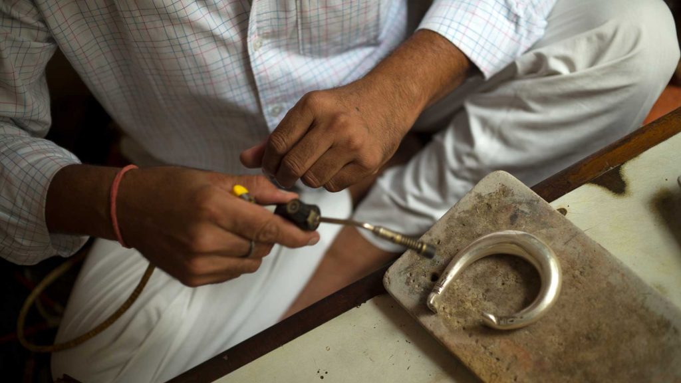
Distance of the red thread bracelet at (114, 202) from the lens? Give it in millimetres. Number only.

465

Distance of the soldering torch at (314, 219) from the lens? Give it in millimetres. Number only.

439

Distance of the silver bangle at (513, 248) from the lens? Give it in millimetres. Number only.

428

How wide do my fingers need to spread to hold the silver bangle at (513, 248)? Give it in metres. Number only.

0.086

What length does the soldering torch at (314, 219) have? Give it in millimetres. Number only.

162

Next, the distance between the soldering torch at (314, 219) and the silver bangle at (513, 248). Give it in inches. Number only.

6.0

